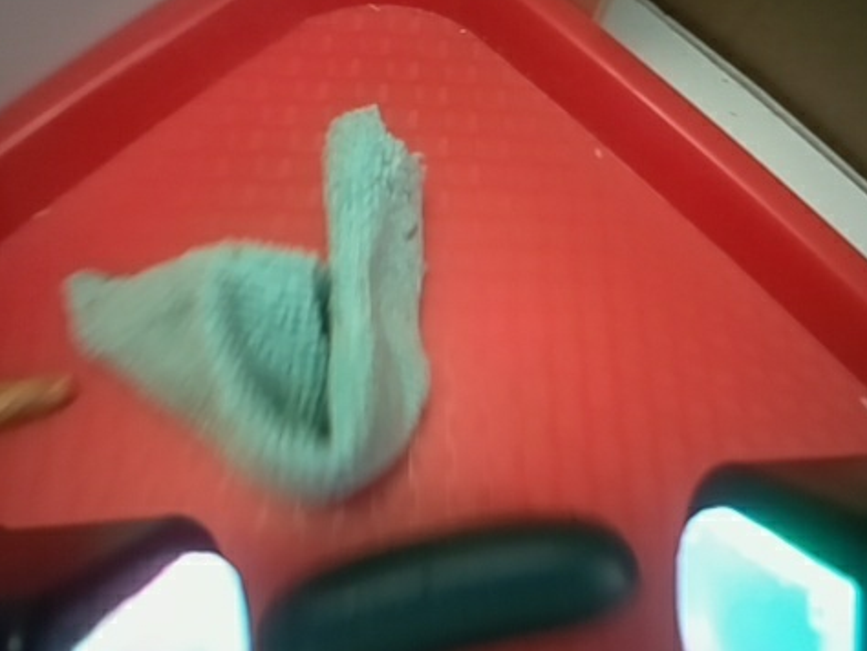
Roughly how long would you say the dark teal capsule at (x=447, y=598) is? Answer: approx. 7.1cm
What's the dark teal capsule at (x=447, y=598)'s width? Answer: approx. 2.1cm
Compute the depth of the dark teal capsule at (x=447, y=598) in camera coordinates. Answer: approx. 10.9cm
Determine the distance from the blue cloth at (x=306, y=352) to the dark teal capsule at (x=447, y=598). Answer: approx. 5.2cm
